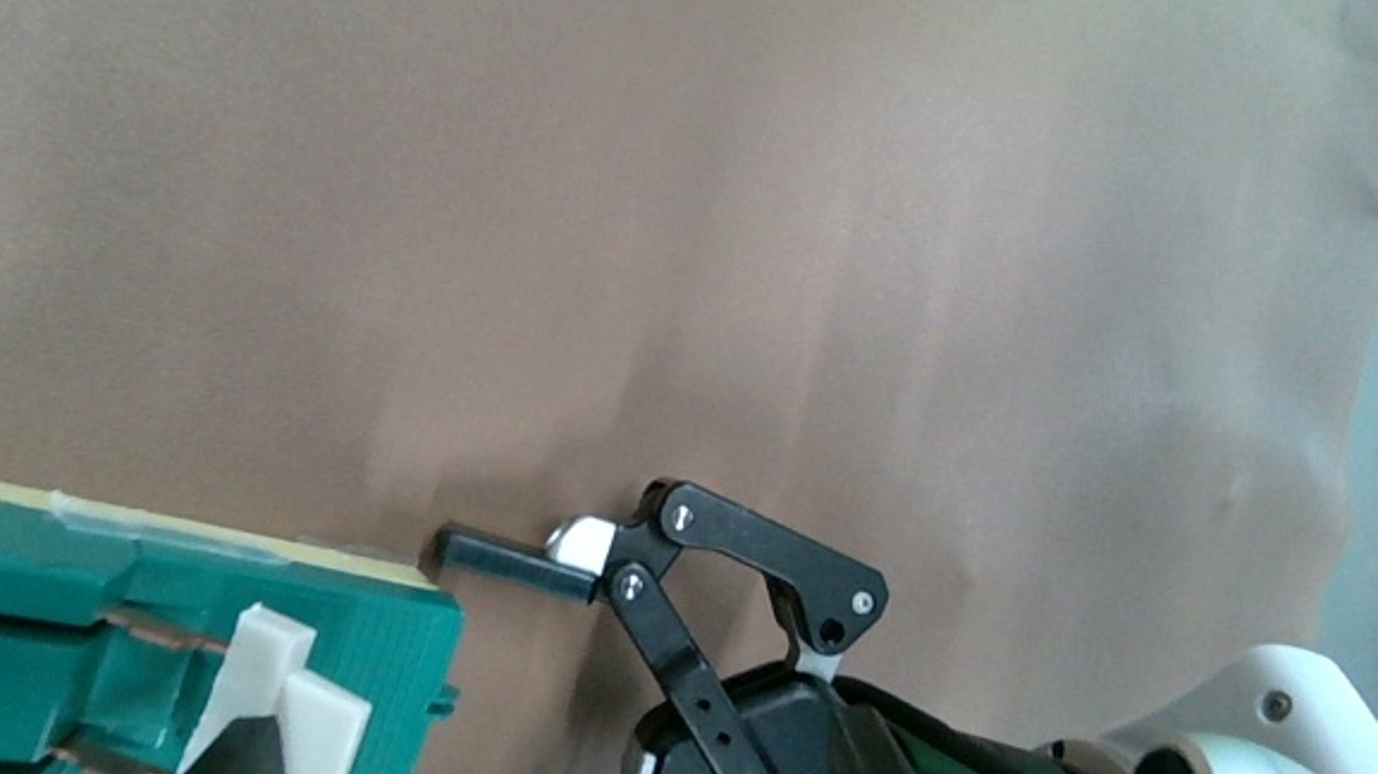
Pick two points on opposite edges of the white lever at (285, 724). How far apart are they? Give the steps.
True size ~ 2.6 cm
Edges: (210, 694), (356, 753)
Size in pixels = sqrt((356 - 210)**2 + (753 - 694)**2) = 157 px
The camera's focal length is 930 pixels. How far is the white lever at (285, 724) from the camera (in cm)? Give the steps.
Distance from the camera = focal length * true size / size in pixels = 930 * 2.6 / 157 = 15.4 cm
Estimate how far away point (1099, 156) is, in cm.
35.4
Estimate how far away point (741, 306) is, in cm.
26.6
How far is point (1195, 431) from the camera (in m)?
0.423
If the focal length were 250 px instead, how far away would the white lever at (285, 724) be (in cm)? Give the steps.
Distance from the camera = focal length * true size / size in pixels = 250 * 2.6 / 157 = 4.1 cm
